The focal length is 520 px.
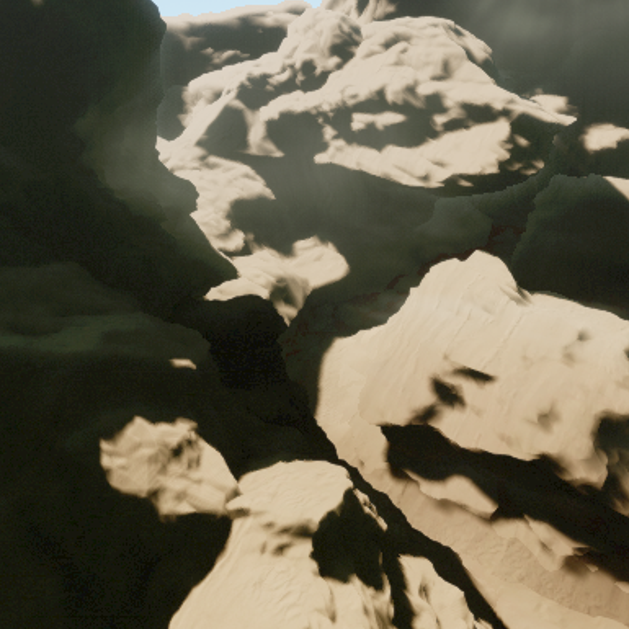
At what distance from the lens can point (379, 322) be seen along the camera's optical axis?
162 feet

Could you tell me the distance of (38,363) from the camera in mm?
18500

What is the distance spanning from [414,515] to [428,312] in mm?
12589

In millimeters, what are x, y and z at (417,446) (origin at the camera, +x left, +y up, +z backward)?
(-5917, -7527, -32295)

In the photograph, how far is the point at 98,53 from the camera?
90.0 feet

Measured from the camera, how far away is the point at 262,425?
79.2 feet

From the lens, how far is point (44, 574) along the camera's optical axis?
53.2 ft

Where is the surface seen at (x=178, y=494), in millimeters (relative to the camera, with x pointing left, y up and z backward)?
(4335, -5553, -17045)

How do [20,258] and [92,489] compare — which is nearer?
[92,489]

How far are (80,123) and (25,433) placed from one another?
18.5 meters

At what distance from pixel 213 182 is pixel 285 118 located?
1090 centimetres

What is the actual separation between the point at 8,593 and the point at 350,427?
75.6 ft

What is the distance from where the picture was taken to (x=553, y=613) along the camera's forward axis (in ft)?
74.1

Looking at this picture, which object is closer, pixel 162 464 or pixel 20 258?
pixel 162 464

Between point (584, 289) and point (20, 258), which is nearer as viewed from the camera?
point (20, 258)

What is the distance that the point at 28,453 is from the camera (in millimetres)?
17533

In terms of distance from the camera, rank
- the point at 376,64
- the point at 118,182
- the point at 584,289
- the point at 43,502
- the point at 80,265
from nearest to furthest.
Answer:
the point at 43,502
the point at 80,265
the point at 118,182
the point at 584,289
the point at 376,64

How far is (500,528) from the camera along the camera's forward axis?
28.5 metres

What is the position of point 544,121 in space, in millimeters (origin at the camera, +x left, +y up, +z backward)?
(-19398, 16508, -43884)

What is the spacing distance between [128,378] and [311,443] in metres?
10.0

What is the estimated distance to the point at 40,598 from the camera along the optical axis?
1582cm

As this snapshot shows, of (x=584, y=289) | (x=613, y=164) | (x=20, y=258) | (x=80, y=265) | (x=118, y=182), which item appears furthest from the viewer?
(x=613, y=164)

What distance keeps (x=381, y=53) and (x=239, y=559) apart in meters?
51.4
